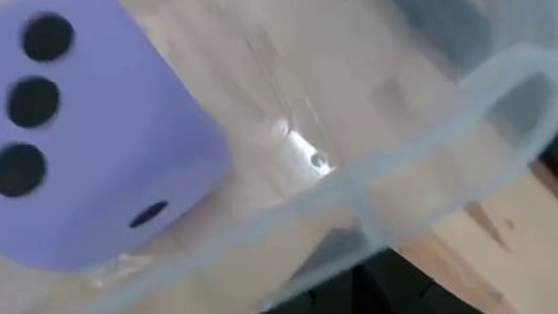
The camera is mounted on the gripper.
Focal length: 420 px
Question: I'd like the distance from the camera to pixel (402, 196). Give it in centimeters. No need to be exact.
Answer: The depth is 21 cm.

Question: Say the depth of pixel (405, 12). Give it in centimeters. No need to be exact.
Answer: About 23 cm.

Question: Pixel (94, 237): how much farther than pixel (295, 312)? Give it in centimeters. No need to be exact.
Answer: Roughly 8 cm farther from the camera.

